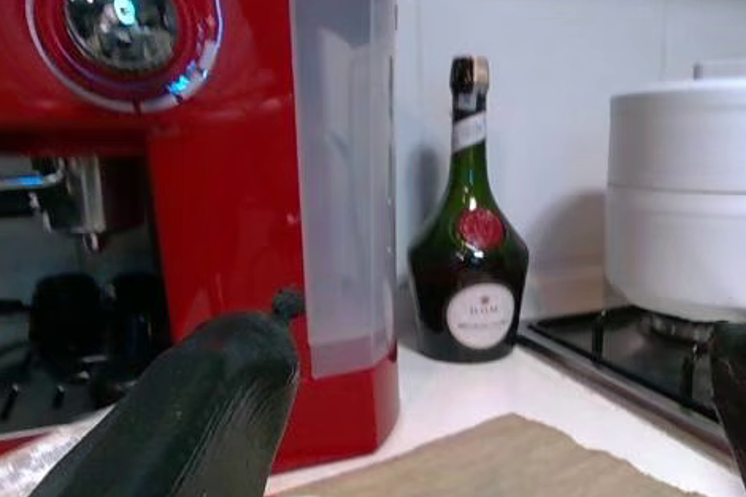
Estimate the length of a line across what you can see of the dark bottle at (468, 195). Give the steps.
Actual size ≈ 23.9 cm
Endpoints: (468, 57), (468, 361)
Apparent size = 361 − 57 = 304 px
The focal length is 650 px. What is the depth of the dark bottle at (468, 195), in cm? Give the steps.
Distance = focal length × actual size / apparent size = 650 × 23.9 / 304 = 51.1 cm
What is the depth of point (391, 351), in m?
0.398
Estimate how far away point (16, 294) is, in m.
0.463
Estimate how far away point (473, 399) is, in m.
0.460
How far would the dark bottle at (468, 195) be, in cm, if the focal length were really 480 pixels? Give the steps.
Distance = focal length × actual size / apparent size = 480 × 23.9 / 304 = 37.7 cm
